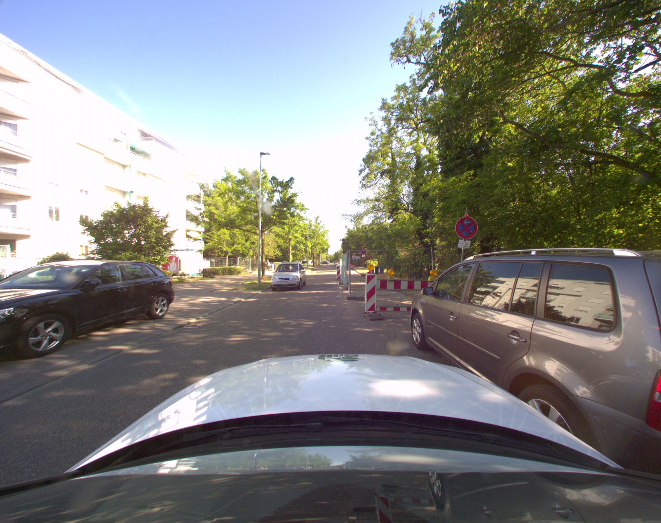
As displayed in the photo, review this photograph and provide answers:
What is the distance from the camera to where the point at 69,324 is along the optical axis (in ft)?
15.0

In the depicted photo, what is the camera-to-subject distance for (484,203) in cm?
691

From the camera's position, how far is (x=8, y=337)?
380 cm

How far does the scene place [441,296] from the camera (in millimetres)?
3579

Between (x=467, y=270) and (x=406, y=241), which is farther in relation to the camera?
(x=406, y=241)

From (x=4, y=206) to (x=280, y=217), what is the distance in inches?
749

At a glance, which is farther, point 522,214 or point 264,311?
point 264,311

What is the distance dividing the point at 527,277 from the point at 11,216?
27551mm

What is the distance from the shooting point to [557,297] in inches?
72.3

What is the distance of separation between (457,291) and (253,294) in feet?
35.6

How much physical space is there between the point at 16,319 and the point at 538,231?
10693mm

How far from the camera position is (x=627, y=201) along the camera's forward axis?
6178mm

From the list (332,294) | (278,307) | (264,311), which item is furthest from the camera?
(332,294)

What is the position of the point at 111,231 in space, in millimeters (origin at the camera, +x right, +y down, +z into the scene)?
(-12371, -1556, 13684)

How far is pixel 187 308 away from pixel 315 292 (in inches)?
224

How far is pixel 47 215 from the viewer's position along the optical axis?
61.8 feet

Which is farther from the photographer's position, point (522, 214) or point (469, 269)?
point (522, 214)

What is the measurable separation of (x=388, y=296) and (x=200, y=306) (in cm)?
744

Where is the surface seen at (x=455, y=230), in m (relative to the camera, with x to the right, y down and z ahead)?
(3.24, -0.78, 6.64)

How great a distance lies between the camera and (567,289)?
1771mm

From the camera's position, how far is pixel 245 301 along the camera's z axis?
1032 cm

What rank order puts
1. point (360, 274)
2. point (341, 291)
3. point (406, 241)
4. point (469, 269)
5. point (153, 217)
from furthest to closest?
point (360, 274), point (153, 217), point (406, 241), point (341, 291), point (469, 269)

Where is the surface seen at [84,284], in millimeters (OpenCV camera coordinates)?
(-4939, 481, 4878)
